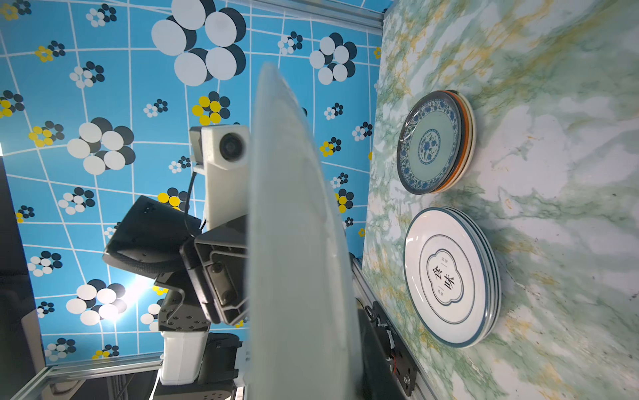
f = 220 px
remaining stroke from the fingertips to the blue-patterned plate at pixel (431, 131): 29 cm.
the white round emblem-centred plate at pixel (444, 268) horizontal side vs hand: Right.
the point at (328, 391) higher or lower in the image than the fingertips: Lower.
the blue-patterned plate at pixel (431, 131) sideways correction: 15 cm right.
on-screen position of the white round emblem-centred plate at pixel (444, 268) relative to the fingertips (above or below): Above.
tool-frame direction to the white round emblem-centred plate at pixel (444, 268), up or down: Down.
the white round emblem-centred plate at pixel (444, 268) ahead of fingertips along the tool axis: 20 cm.
